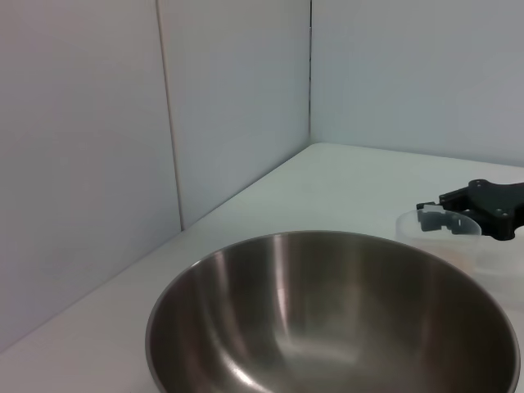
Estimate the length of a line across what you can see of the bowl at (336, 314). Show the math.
Physical span ≈ 22.3 cm
Opposite edges: (152, 311), (503, 311)
Apparent span = 503 - 152 = 351 px
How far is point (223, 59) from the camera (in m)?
0.624
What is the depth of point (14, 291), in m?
0.426
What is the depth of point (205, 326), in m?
0.377
